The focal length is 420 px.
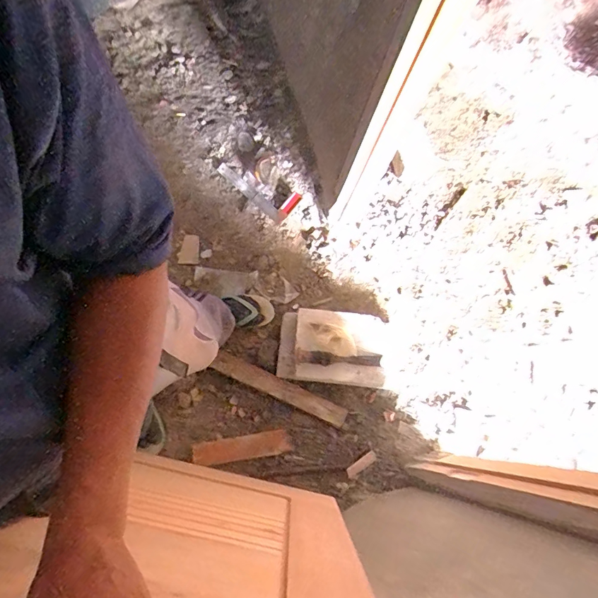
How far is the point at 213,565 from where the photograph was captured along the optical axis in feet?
1.742

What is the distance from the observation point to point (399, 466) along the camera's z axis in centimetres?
117.2

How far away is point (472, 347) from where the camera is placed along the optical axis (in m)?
1.326

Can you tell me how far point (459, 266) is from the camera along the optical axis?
138.9 cm

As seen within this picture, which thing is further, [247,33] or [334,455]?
[247,33]

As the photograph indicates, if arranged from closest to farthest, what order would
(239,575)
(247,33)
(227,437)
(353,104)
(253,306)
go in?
(239,575) → (353,104) → (227,437) → (253,306) → (247,33)

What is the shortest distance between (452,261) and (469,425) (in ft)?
1.727

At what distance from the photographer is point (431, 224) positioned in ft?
4.640

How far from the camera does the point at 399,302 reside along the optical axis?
1.365 meters

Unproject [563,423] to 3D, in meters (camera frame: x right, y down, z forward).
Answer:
(0.828, 0.388, 1.299)

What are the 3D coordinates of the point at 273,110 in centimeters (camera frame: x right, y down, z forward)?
(-9.4, -68.9, 151.9)

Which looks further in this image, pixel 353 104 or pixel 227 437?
pixel 227 437

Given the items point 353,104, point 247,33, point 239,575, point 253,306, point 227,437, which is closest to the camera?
point 239,575

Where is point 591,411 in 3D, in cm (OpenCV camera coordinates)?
(91.8, 35.1, 130.1)

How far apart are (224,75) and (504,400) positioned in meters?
1.474

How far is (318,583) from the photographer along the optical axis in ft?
1.742

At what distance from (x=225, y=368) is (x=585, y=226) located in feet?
4.278

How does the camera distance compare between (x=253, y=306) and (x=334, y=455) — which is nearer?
(x=334, y=455)

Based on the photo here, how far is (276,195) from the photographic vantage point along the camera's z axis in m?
1.415

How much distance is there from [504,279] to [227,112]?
111.5 cm

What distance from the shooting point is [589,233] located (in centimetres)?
143.6

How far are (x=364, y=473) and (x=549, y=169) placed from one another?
1228 millimetres

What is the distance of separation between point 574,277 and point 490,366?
44.0cm
